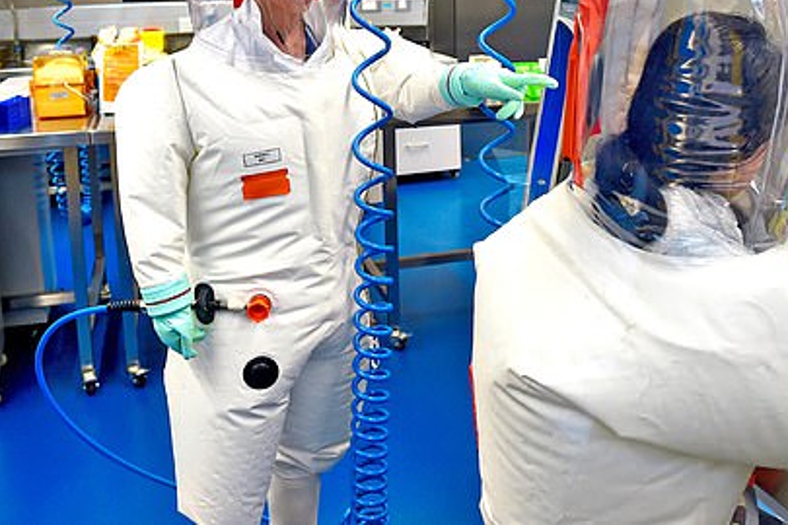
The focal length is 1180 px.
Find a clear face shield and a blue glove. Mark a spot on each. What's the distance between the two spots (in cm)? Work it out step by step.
Clear face shield: pixel (716, 63), depth: about 123.6 cm
Blue glove: pixel (489, 86), depth: about 177.4 cm
Gap across the image: about 22.4 cm
Depth gap = 177.4 - 123.6 = 53.8 cm
Straight-line distance = sqrt(gap across the image^2 + depth gap^2) = sqrt(22.4^2 + 53.8^2) = 58.3 cm
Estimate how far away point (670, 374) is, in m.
1.219
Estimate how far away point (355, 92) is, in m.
1.958
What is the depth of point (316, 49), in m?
1.949
